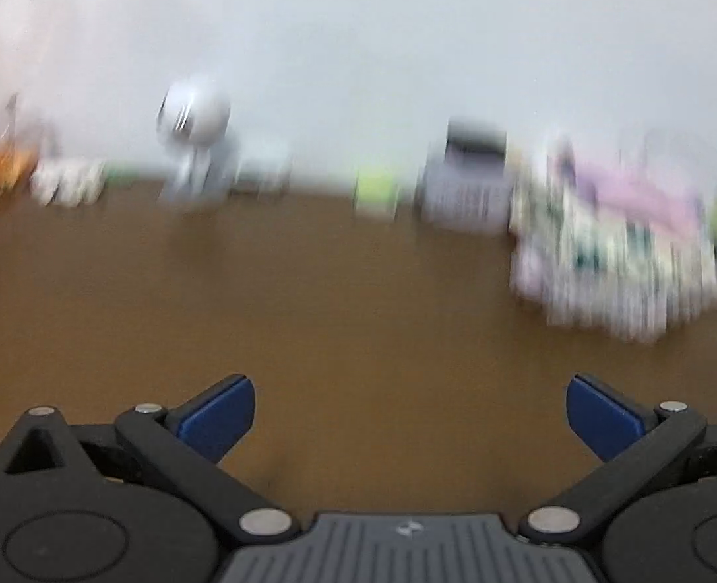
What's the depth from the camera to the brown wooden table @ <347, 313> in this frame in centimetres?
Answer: Approximately 37 cm
